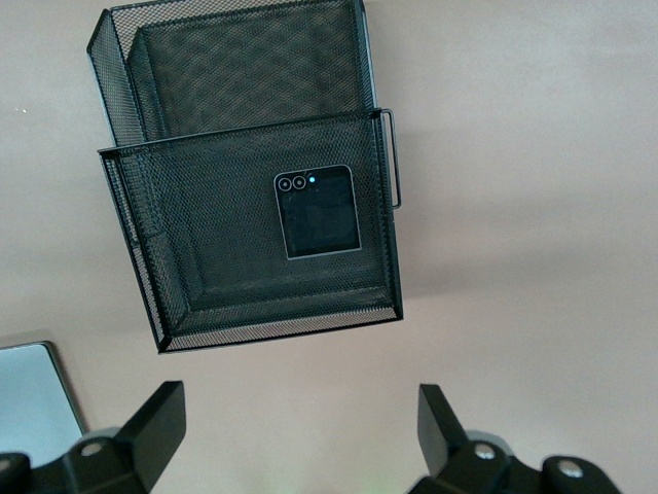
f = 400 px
Operator: Now determine: the surface at [637, 201] or the surface at [612, 448], which is farther from the camera?
Robot: the surface at [612, 448]
Operator: Now determine: the surface at [536, 350] or the surface at [38, 21], which is farther from the camera?
Robot: the surface at [536, 350]
Operator: Now determine: the surface at [597, 421] or the surface at [162, 238], which is farther from the camera?
Robot: the surface at [597, 421]
Operator: Please report the distance between the lens and the surface at [111, 254]. Use cm.
Robot: 52.1 cm
Operator: Distance from the surface at [637, 201] to the surface at [597, 421]? Use cm.
Robot: 34.3 cm
Operator: What's the straight distance from the surface at [38, 21] over to the surface at [111, 254]? Use cm.
Robot: 27.8 cm
Operator: The surface at [536, 350] and the surface at [162, 238]: distance? Use cm.
Robot: 52.6 cm
